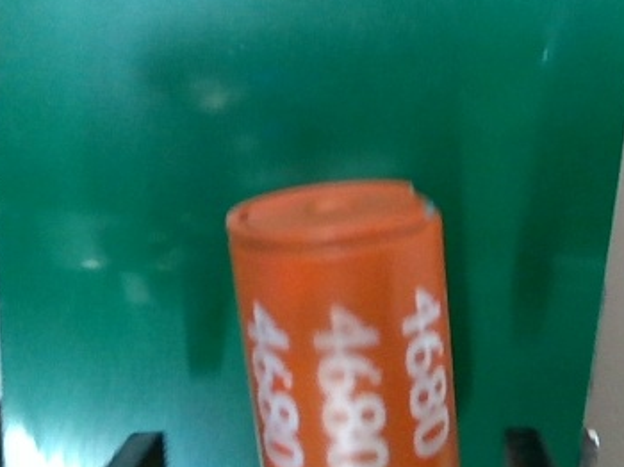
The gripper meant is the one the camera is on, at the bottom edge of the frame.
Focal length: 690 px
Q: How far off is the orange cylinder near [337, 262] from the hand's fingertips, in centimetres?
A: 6.2
